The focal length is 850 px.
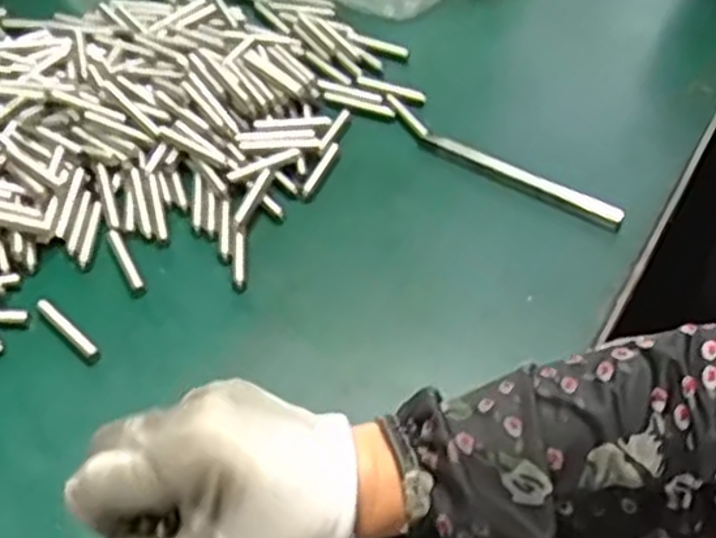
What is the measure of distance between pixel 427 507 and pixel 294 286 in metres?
0.182

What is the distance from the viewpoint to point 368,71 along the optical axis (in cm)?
61.5

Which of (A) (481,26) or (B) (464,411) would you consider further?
(A) (481,26)

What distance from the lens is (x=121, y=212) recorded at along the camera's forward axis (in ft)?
1.650

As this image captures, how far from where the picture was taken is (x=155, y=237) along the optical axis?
1.620 feet

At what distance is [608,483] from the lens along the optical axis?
324mm

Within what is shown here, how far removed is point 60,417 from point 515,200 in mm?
286

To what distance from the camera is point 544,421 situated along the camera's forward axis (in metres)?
0.328

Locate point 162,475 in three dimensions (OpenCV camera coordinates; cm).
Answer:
(-6.8, 7.2, 29.3)

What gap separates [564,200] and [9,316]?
0.318 meters

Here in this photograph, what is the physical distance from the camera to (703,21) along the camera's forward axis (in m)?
0.703

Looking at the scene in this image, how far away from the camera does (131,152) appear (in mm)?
530

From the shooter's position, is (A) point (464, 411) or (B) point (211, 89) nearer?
(A) point (464, 411)

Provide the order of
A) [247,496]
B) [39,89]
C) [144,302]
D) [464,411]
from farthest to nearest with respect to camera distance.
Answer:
[39,89], [144,302], [464,411], [247,496]

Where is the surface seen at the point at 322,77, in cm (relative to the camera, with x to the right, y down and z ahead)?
(-2.3, -12.8, 60.5)

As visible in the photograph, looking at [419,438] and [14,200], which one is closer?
[419,438]

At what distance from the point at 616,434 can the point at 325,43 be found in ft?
1.324

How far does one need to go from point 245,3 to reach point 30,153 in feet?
0.771

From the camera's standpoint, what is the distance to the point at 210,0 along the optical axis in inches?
25.73

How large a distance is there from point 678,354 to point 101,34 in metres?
0.465

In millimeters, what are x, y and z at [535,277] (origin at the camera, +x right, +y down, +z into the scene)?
(99, 6, 473)

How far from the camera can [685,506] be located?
328 millimetres

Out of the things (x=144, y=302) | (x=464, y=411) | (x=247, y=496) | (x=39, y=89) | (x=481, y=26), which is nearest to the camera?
(x=247, y=496)
